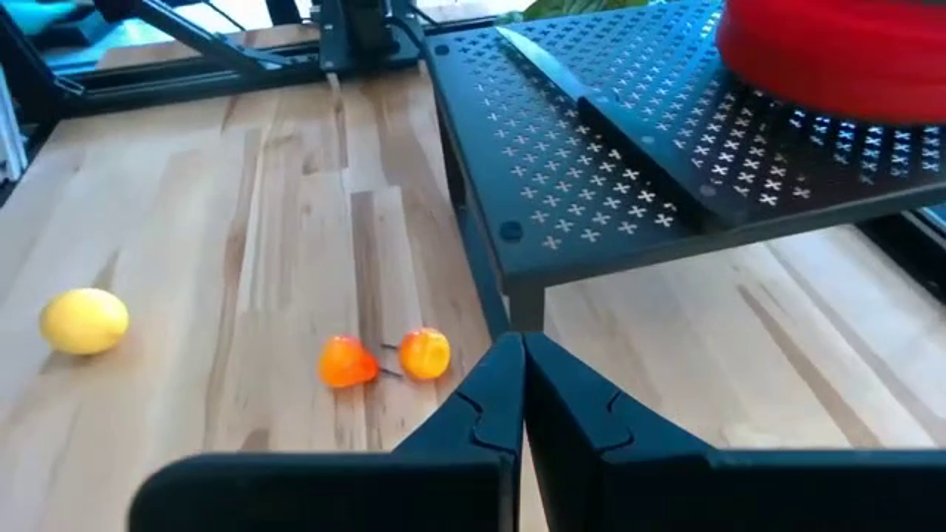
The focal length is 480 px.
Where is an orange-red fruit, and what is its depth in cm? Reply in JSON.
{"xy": [346, 361], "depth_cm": 28.9}
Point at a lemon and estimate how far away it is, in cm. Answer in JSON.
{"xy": [83, 318], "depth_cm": 30.3}
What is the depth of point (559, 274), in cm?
18.5
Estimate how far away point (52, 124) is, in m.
0.526
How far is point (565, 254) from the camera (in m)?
0.187
